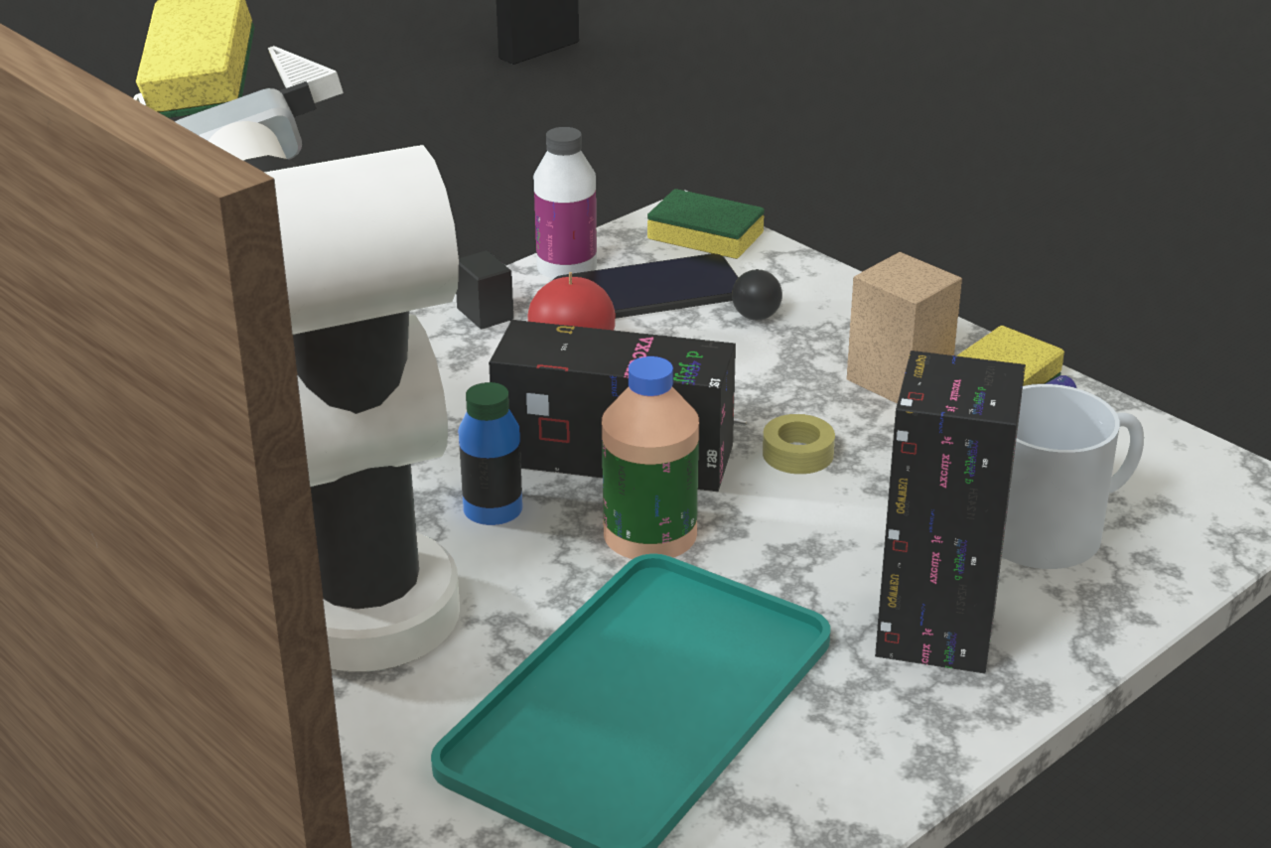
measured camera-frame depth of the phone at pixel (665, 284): 1.7 meters
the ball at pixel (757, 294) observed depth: 1.6 meters
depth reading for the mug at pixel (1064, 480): 1.3 meters
